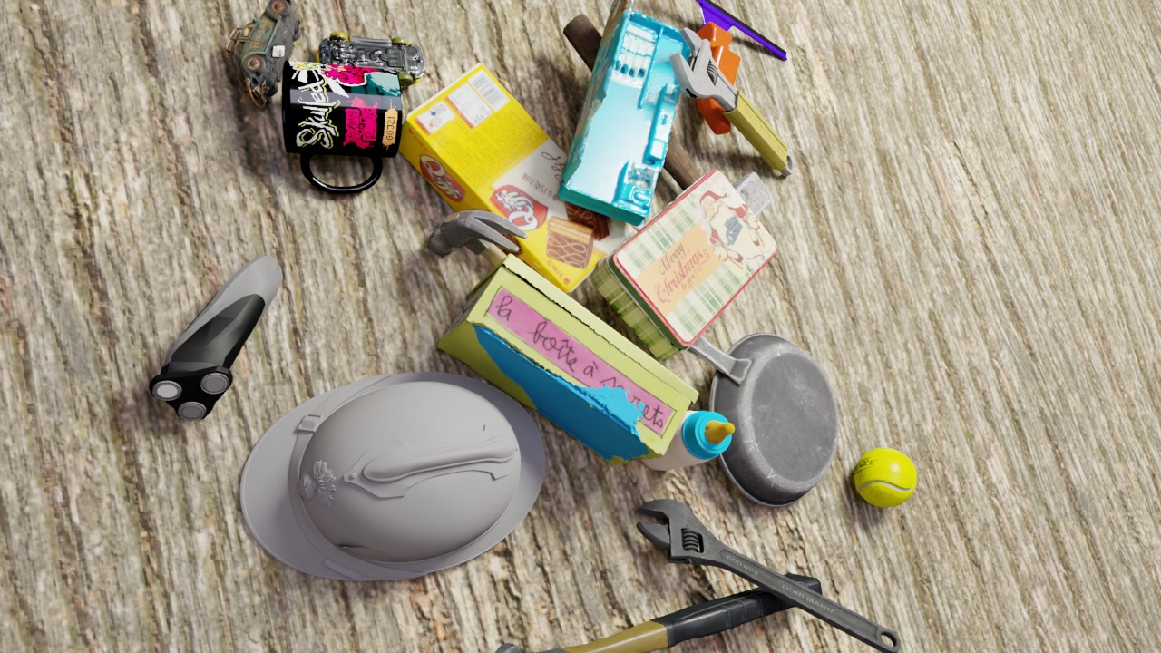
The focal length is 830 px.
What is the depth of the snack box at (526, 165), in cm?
83.9
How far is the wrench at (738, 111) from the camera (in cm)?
92.4
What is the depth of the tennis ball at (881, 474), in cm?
92.5
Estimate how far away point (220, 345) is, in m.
0.68
